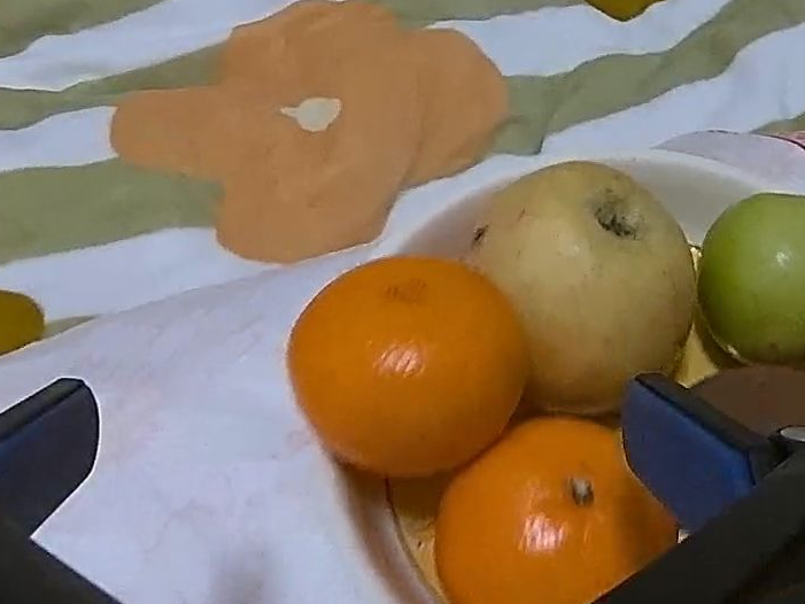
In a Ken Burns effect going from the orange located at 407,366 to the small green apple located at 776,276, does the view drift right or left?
Right

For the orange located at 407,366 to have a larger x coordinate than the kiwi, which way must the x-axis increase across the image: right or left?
Left

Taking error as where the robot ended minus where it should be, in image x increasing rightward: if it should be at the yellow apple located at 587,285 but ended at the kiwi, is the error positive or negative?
Positive

